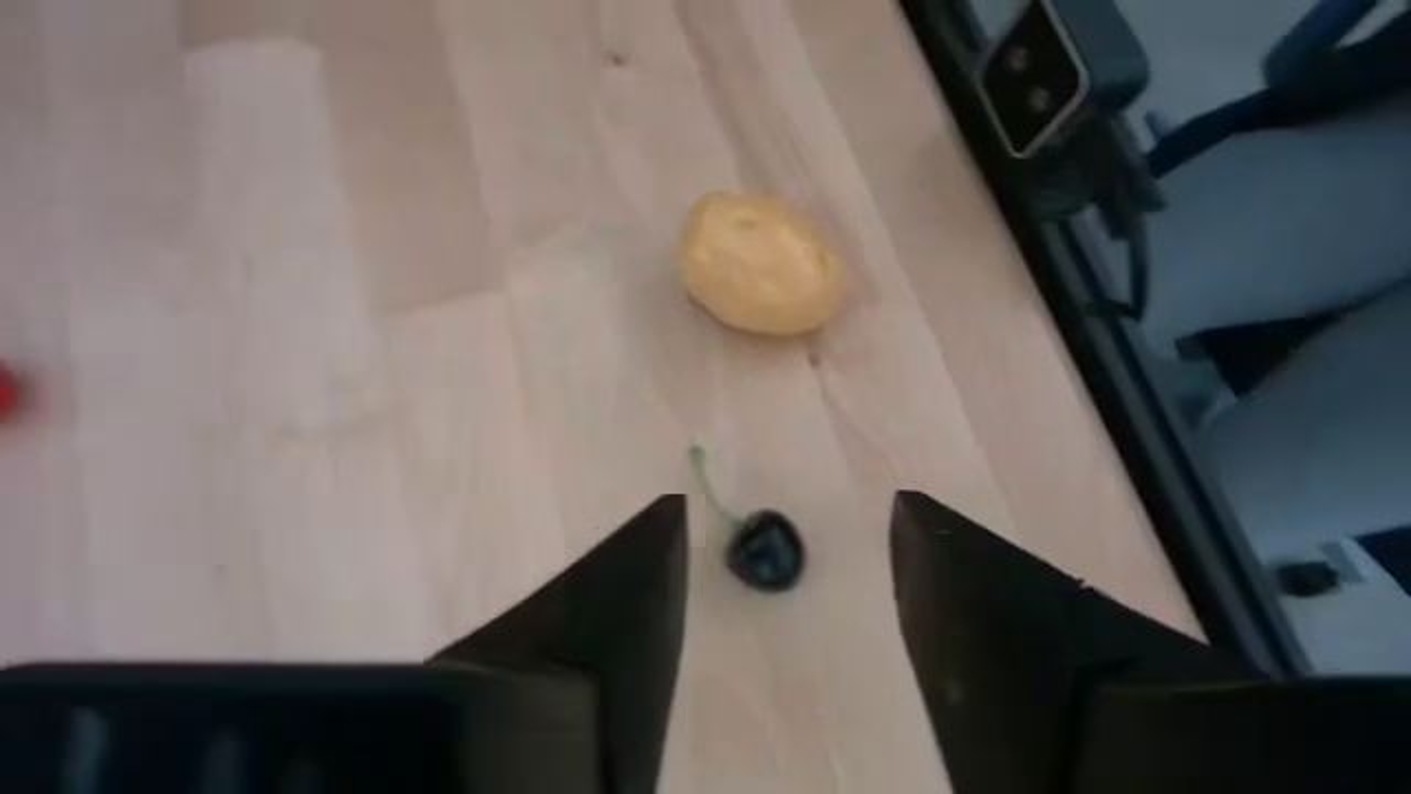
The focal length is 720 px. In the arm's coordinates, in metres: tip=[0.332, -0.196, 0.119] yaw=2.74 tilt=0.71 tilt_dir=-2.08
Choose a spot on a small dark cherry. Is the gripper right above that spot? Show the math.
Small dark cherry: pixel (766, 548)
Where the gripper would land: (708, 603)
Gap right in the picture ~ 0.017 m
Gap up in the picture ~ 0.016 m
Picture right, in the arm's axes = (cos(yaw), sin(yaw)) = (cos(2.74), sin(2.74)) = (-0.920, 0.391)
Picture up, in the arm's axes = (-sin(yaw), cos(yaw)) = (-0.391, -0.920)
Move = gap right * picture right + gap up * picture up = 0.017 * (-0.920, 0.391) + 0.016 * (-0.391, -0.920) = (-0.022, -0.008) m
Target = tip + move = (0.332, -0.196) + (-0.022, -0.008) = (0.310, -0.204) m
Length of the move = sqrt((-0.022)**2 + (-0.008)**2) = 0.023 m
Lined up (within 0.02 m)? 0.023 >= 0.02, so no
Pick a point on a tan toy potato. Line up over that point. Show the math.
Tan toy potato: pixel (761, 263)
Where the gripper would land: (708, 603)
Gap right in the picture ~ 0.013 m
Gap up in the picture ~ 0.101 m
Picture right, in the arm's axes = (cos(yaw), sin(yaw)) = (cos(2.74), sin(2.74)) = (-0.920, 0.391)
Picture up, in the arm's axes = (-sin(yaw), cos(yaw)) = (-0.391, -0.920)
Move = gap right * picture right + gap up * picture up = 0.013 * (-0.920, 0.391) + 0.101 * (-0.391, -0.920) = (-0.051, -0.088) m
Target = tip + move = (0.332, -0.196) + (-0.051, -0.088) = (0.281, -0.284) m
Length of the move = sqrt((-0.051)**2 + (-0.088)**2) = 0.102 m
Lined up to begin with (within 0.02 m)? 0.102 >= 0.02, so no
